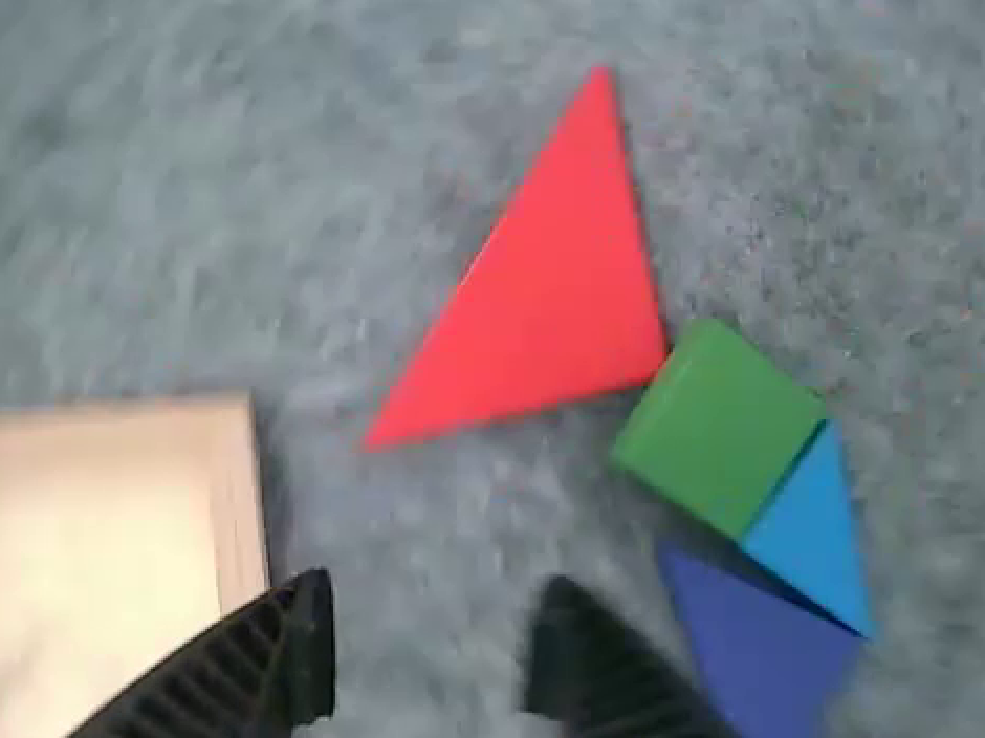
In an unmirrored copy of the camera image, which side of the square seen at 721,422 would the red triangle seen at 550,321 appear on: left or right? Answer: Left.
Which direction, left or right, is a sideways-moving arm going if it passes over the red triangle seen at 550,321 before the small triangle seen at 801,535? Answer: Right.
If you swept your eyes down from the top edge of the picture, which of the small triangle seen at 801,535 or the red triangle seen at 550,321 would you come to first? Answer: The red triangle.
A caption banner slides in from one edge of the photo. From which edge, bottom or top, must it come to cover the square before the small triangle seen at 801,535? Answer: Top.
